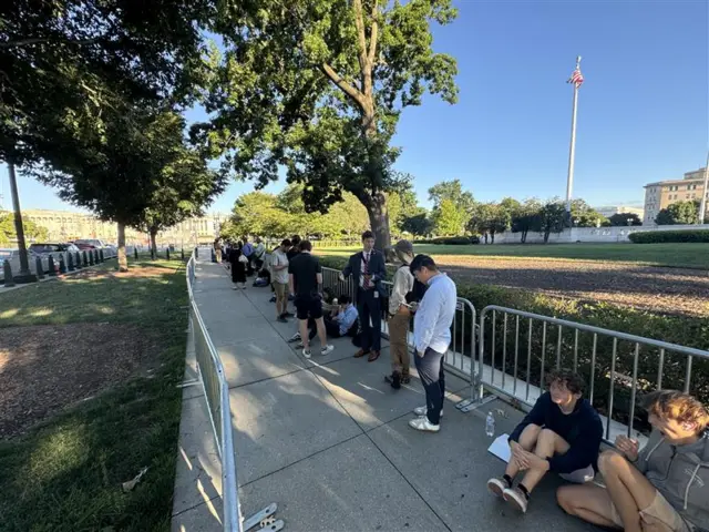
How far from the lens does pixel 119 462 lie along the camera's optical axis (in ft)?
9.39

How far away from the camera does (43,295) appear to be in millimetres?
10875

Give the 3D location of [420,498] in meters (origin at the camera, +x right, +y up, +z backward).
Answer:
(0.48, -1.69, -2.31)

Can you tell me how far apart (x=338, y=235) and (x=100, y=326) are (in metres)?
48.8

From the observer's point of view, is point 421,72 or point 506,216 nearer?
point 421,72

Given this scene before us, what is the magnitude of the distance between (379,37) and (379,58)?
692 millimetres

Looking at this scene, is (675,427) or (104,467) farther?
(104,467)

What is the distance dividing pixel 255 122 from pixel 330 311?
25.2 feet

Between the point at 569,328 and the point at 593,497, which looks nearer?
the point at 593,497

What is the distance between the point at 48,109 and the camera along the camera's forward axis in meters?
6.81

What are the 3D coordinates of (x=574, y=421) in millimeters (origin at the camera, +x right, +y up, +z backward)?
(1606, -1137, -2324)

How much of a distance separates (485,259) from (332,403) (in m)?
17.2

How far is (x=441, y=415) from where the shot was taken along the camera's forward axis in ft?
10.9

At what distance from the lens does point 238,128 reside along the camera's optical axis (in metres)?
11.0

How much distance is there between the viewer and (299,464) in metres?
2.68

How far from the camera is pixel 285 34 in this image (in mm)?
9508

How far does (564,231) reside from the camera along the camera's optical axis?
167 ft

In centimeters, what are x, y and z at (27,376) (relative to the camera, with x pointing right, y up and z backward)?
(-495, -167, -481)

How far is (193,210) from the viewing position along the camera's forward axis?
19359 mm

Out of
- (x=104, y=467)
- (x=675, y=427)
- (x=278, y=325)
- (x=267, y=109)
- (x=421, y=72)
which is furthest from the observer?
(x=421, y=72)

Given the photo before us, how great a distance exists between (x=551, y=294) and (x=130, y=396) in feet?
25.4

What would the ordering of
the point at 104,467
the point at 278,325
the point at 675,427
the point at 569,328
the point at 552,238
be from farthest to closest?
the point at 552,238, the point at 278,325, the point at 569,328, the point at 104,467, the point at 675,427

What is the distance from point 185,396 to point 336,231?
4787 cm
